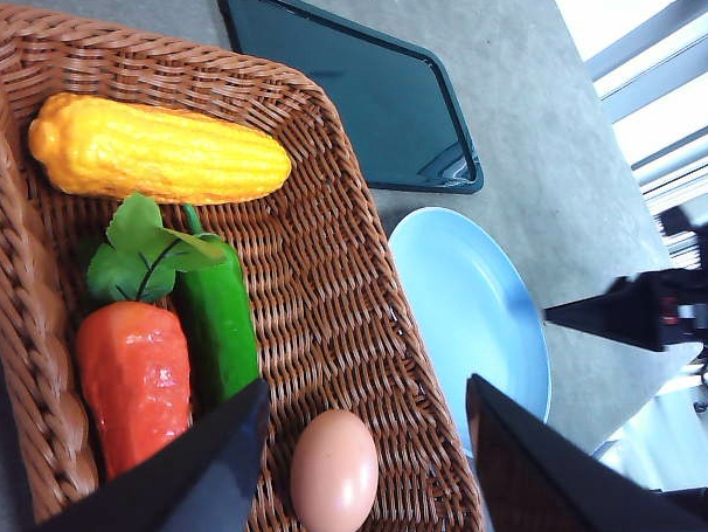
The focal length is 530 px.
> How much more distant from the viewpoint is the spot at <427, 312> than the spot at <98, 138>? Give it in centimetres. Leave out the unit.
20
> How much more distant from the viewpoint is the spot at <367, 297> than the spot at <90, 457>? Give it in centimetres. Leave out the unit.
11
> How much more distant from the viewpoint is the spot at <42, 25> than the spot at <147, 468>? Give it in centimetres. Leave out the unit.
14
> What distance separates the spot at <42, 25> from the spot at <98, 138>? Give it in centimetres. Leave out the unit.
5
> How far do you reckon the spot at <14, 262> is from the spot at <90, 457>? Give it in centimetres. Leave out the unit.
8
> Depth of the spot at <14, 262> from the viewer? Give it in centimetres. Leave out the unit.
18
